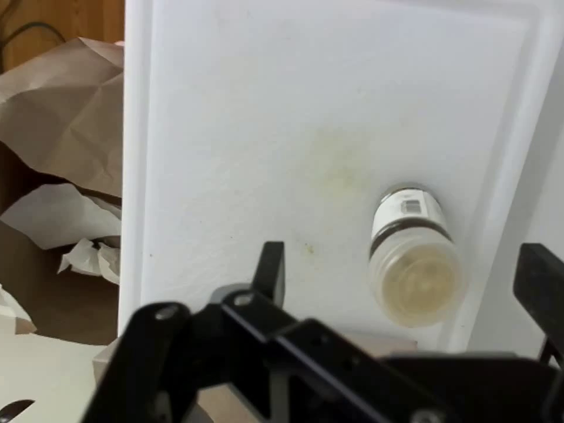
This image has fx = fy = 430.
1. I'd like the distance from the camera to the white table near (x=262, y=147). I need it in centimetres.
31.3
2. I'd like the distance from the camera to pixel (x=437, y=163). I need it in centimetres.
28.2
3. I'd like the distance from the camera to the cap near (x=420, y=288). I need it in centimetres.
18.9
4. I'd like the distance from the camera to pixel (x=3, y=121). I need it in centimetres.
47.2
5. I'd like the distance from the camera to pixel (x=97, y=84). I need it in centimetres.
58.5
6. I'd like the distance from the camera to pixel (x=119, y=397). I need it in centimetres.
8.4
